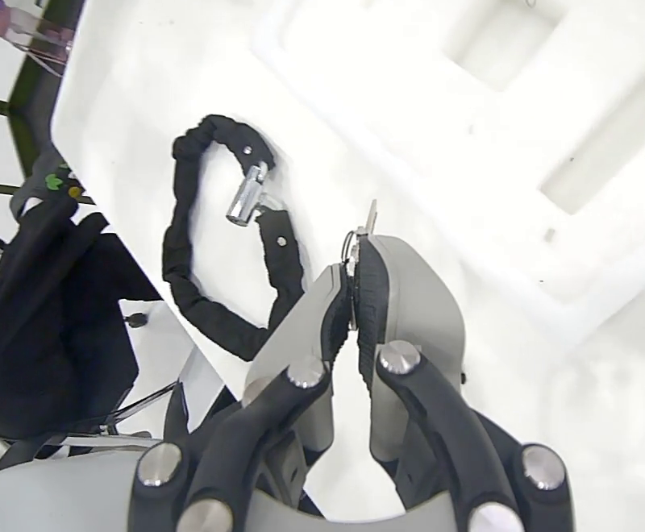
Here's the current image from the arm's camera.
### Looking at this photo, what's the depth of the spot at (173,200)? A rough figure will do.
44 centimetres

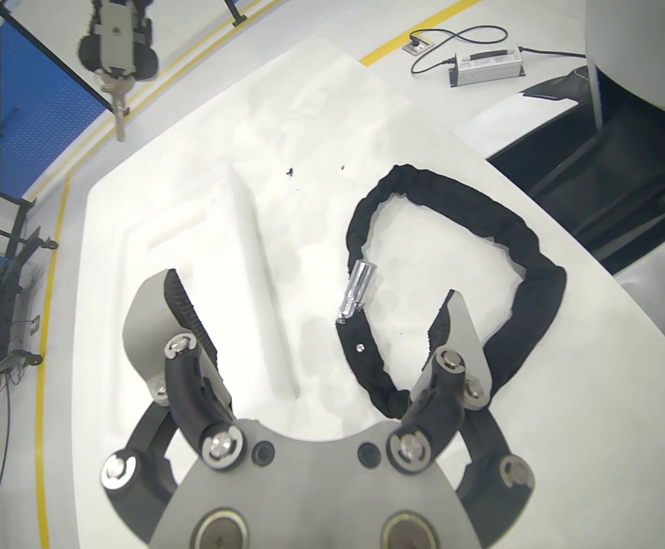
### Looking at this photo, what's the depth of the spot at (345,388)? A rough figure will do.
21 centimetres

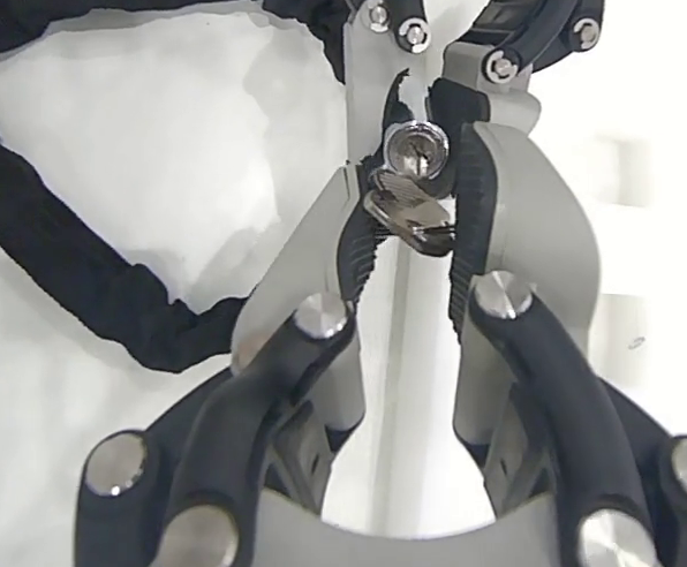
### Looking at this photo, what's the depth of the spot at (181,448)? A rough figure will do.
8 centimetres

